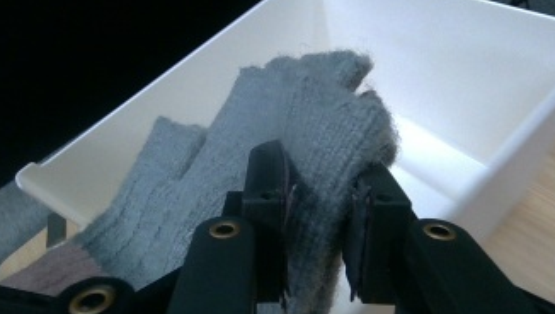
The real-world distance between the point at (322, 238) and the point at (402, 209) is approximately 2.2 cm.
From the viewpoint of this photo, the point at (377, 164) is 9.3 cm away.
The straight-line distance between the point at (467, 60) and the point at (462, 164) is 9.9 cm.
Relative to the camera, the point at (462, 164) sits at a depth of 31.8 cm.
Measured from the camera, the point at (467, 60) sits behind the point at (322, 238) by 16.8 cm.
